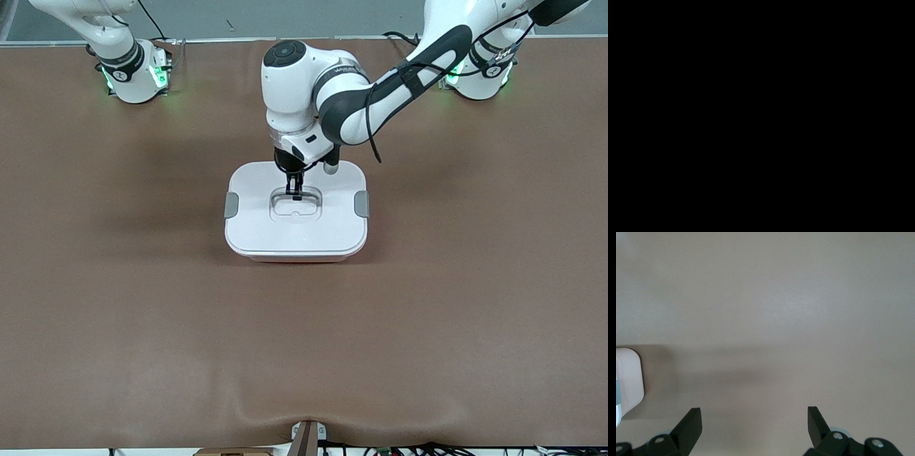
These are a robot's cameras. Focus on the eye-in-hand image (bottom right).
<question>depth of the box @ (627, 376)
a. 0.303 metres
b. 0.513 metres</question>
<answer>b</answer>
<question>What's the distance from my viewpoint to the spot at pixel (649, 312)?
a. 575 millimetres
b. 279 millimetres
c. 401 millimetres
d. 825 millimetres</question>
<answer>a</answer>
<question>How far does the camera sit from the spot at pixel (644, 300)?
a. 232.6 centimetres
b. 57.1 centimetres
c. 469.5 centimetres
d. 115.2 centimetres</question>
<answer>b</answer>
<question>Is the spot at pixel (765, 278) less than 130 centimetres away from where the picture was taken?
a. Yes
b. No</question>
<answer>a</answer>
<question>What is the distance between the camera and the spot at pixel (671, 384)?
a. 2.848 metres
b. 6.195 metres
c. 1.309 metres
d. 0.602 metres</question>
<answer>d</answer>
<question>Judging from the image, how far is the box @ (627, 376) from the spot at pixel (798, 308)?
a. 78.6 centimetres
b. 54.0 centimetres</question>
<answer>b</answer>
